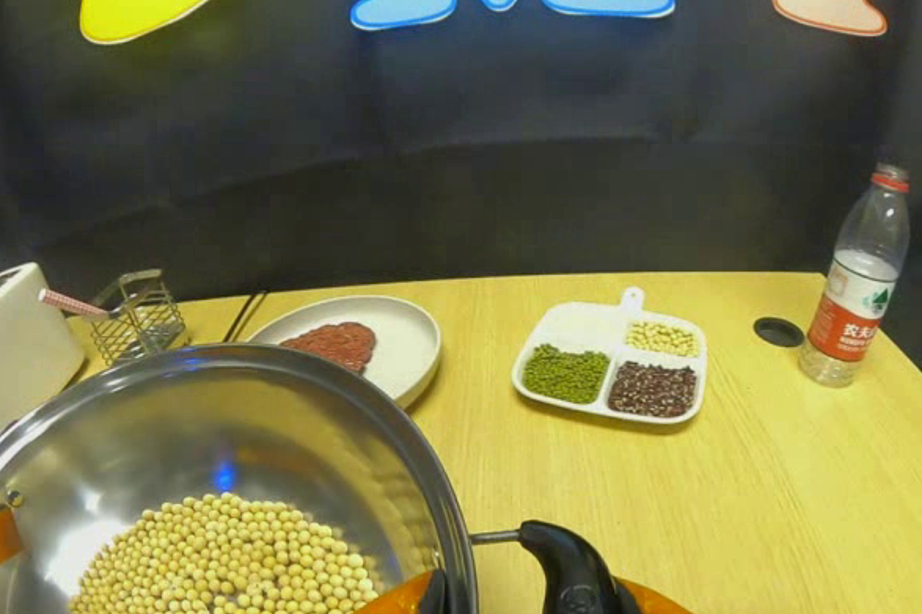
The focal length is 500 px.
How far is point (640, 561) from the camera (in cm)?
28.6
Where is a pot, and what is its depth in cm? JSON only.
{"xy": [239, 418], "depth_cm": 22.9}
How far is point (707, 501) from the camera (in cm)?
32.1
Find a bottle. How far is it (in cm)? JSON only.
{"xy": [874, 237], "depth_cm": 33.1}
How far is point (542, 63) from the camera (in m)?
0.454
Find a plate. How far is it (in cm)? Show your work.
Pixel: (580, 324)
Endpoints: (529, 335), (707, 368)
Span in the image = sqrt((707 - 529)^2 + (368 - 335)^2) = 181 px
True span: about 16.6 cm
Distance = focal length * true span / span in the image = 500 * 16.6 / 181 = 45.9 cm
